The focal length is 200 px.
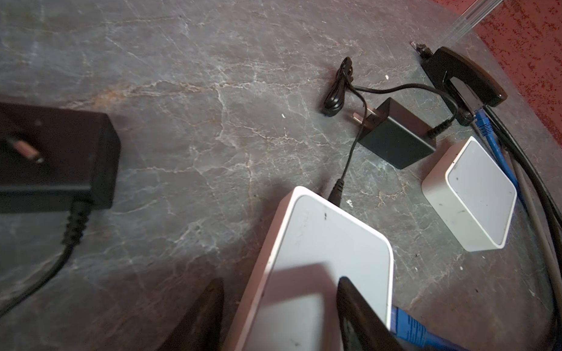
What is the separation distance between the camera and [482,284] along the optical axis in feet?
0.566

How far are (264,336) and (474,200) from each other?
20.0cm

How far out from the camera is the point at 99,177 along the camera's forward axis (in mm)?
82

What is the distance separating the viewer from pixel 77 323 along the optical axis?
0.079 metres

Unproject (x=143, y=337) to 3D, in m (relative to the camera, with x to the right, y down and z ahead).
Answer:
(-0.056, 0.062, 0.084)

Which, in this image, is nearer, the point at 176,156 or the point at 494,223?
the point at 176,156

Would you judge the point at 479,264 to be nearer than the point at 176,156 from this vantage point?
No

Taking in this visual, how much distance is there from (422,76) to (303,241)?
0.316 metres

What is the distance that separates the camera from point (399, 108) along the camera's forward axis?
16.1cm

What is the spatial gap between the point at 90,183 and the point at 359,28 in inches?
12.70

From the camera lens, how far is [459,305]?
0.154 metres

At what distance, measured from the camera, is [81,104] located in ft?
0.356

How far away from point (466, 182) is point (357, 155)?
0.103m

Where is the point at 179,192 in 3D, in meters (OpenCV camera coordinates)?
(-0.055, 0.009, 0.110)

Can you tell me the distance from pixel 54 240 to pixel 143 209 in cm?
3.2

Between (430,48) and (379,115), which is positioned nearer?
(379,115)

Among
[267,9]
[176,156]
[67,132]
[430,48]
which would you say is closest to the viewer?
[67,132]

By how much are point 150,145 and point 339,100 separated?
0.456ft

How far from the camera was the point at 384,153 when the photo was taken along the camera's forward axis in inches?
7.02

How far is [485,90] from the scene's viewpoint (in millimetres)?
250

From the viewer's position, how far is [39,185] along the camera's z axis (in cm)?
7.0

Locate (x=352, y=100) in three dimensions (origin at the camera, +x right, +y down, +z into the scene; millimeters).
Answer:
(71, -70, 203)

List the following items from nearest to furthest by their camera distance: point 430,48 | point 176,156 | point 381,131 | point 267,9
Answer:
point 176,156 < point 381,131 < point 267,9 < point 430,48
